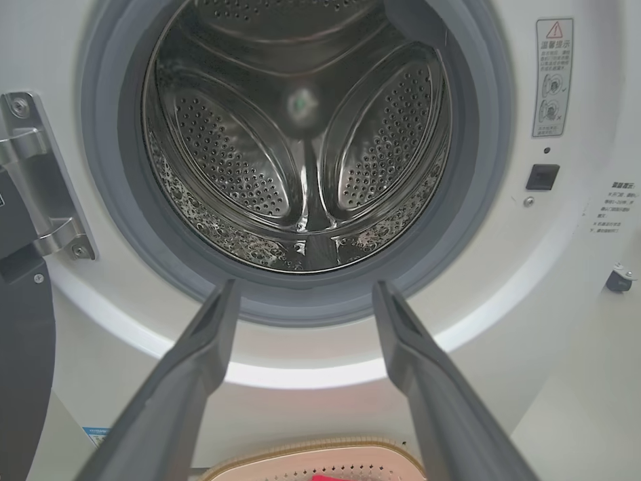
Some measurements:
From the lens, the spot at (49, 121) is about 23.1 cm away.
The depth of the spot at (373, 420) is 40.5 cm.
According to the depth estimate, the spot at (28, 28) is 19.7 cm from the camera.
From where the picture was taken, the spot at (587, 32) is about 19.9 cm away.
